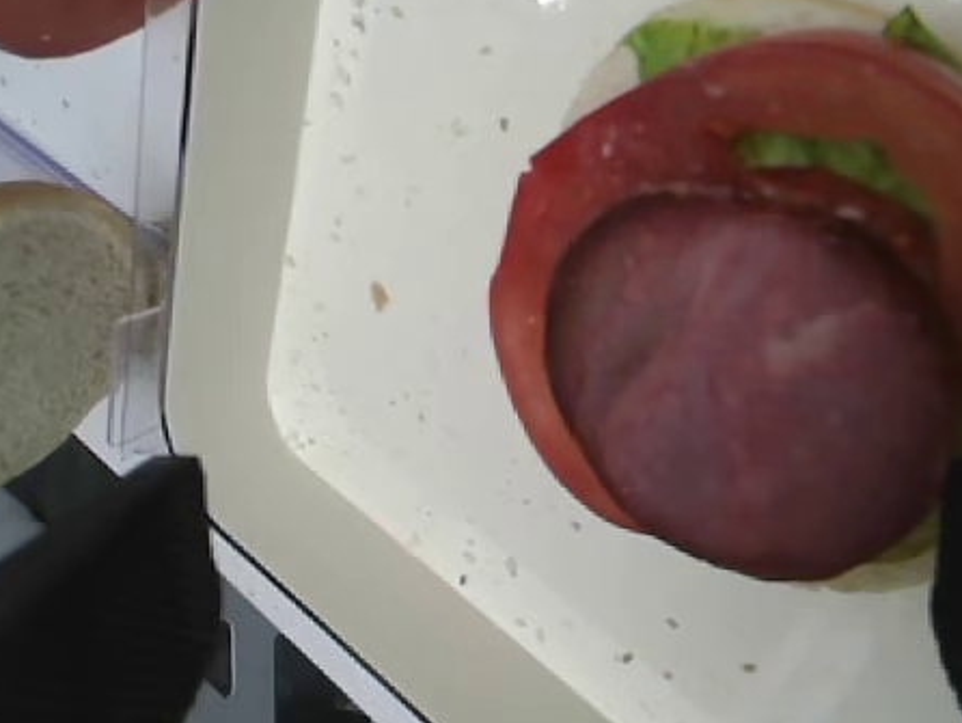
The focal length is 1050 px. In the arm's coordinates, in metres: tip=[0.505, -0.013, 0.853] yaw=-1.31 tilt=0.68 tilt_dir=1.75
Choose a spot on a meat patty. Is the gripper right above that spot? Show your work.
Meat patty: pixel (745, 378)
Going straight down, the gripper lands at: (726, 430)
Gap right in the picture ≈ 0.002 m
Gap up in the picture ≈ 0.008 m
Picture right, in the arm's axes = (cos(yaw), sin(yaw)) = (cos(-1.31), sin(-1.31)) = (0.258, -0.966)
Picture up, in the arm's axes = (-sin(yaw), cos(yaw)) = (0.966, 0.258)
Move = gap right · picture right + gap up · picture up = 0.002 · (0.258, -0.966) + 0.008 · (0.966, 0.258) = (0.008, 0.000) m
New position = tip + move = (0.505, -0.013) + (0.008, 0.000) = (0.513, -0.013) m
Length of the move = √(0.008² + 0.000²) = 0.008 m
Lined up (within 0.02 m)? 0.008 < 0.02, so yes
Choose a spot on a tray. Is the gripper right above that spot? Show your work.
Tray: pixel (397, 89)
Going straight down, the gripper lands at: (726, 430)
Gap right in the picture ≈ -0.099 m
Gap up in the picture ≈ 0.031 m
Picture right, in the arm's axes = (cos(yaw), sin(yaw)) = (cos(-1.31), sin(-1.31)) = (0.258, -0.966)
Picture up, in the arm's axes = (-sin(yaw), cos(yaw)) = (0.966, 0.258)
Move = gap right · picture right + gap up · picture up = -0.099 · (0.258, -0.966) + 0.031 · (0.966, 0.258) = (0.004, 0.104) m
New position = tip + move = (0.505, -0.013) + (0.004, 0.104) = (0.509, 0.091) m
Length of the move = √(0.004² + 0.104²) = 0.104 m
Lined up (within 0.02 m)? 0.104 ≥ 0.02, so no
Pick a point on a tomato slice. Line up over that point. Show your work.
Tomato slice: pixel (917, 165)
Going straight down, the gripper lands at: (726, 430)
Gap right in the picture ≈ 0.017 m
Gap up in the picture ≈ 0.038 m
Picture right, in the arm's axes = (cos(yaw), sin(yaw)) = (cos(-1.31), sin(-1.31)) = (0.258, -0.966)
Picture up, in the arm's axes = (-sin(yaw), cos(yaw)) = (0.966, 0.258)
Move = gap right · picture right + gap up · picture up = 0.017 · (0.258, -0.966) + 0.038 · (0.966, 0.258) = (0.041, -0.007) m
New position = tip + move = (0.505, -0.013) + (0.041, -0.007) = (0.546, -0.020) m
Length of the move = √(0.041² + (-0.007)²) = 0.042 m
Lined up to begin with (within 0.02 m)? 0.042 ≥ 0.02, so no
